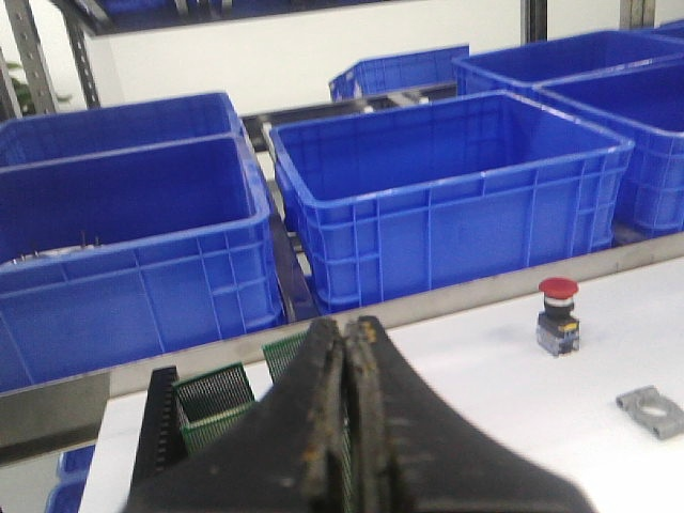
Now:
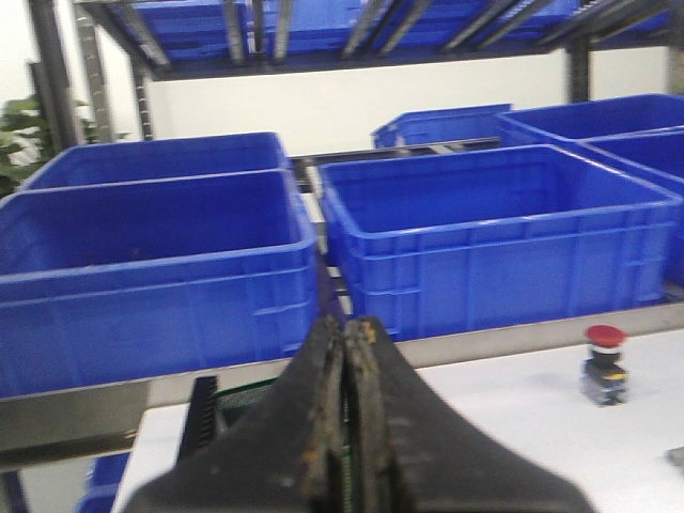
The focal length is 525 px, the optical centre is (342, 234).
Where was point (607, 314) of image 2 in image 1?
[561, 263]
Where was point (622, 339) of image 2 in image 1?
[575, 289]
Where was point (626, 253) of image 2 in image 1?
[580, 201]
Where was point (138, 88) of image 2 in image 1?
[76, 45]
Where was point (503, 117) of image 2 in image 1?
[460, 62]
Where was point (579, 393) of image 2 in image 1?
[536, 344]
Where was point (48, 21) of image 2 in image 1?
out of view
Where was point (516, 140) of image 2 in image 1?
[473, 87]
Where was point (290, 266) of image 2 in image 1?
[246, 242]
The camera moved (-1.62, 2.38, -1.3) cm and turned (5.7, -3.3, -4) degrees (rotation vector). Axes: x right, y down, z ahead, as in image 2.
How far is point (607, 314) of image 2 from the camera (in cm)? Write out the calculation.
Same point in image 1: (561, 263)
Lens distortion: small
Corrected for the turn = (561, 263) rotated by (-5.7, 3.3, 4) degrees = (596, 334)
Parallax in y = 334 - 314 = 20 px
Pixels from centre = 334 - 234 = 100 px
Depth = (focal length × move down - pixels from centre × move ahead) / parallax = (525 × 2.38 - 100 × (-1.3)) / 20 = (1249.5 - (-130)) / 20 = 1379.5 / 20 = 69.0 cm
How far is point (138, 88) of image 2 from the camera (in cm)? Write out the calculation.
Same point in image 1: (76, 45)
Lens distortion: small
Corrected for the turn = (76, 45) rotated by (-5.7, 3.3, 4) degrees = (132, 90)
Parallax in x = 132 - 138 = -6 px, too small to triangulate
Depth by eye ≈ 194.5 cm
